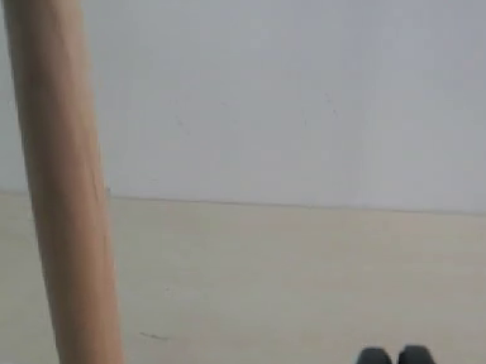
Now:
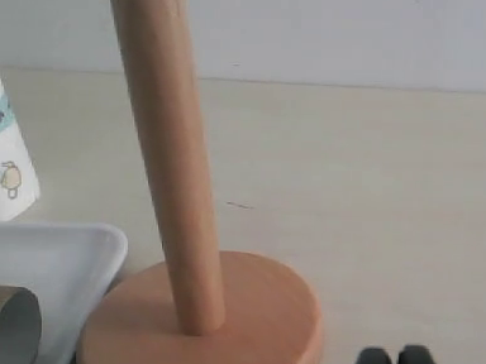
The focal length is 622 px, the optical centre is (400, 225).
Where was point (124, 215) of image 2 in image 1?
[28, 351]
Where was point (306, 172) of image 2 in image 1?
[223, 297]
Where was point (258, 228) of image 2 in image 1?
[171, 360]
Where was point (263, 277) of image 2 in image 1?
out of view
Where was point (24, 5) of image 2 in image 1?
out of view
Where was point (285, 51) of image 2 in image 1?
[205, 173]
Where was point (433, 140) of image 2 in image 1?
[349, 261]
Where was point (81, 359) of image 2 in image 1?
out of view
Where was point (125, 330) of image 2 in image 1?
out of view
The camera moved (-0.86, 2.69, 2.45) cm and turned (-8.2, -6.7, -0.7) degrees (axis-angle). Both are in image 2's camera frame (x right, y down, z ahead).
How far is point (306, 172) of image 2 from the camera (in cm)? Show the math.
Same point in image 1: (223, 297)
Lens distortion: small
Without the rotation = (223, 297) rotated by (8.2, 6.7, 0.7) degrees = (300, 205)
Shift in y = 205 - 172 = 33 px
Pixels from centre = 205 - 225 = -20 px
Depth = (focal length · move down - pixels from centre · move ahead) / shift = (622 · 2.69 - (-20) · 2.45) / 33 = (1673.18 - (-49)) / 33 = 1722.18 / 33 = 52.2 cm
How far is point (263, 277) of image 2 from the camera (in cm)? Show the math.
Same point in image 1: out of view, so can't triangulate
Depth by eye ≈ 37.7 cm
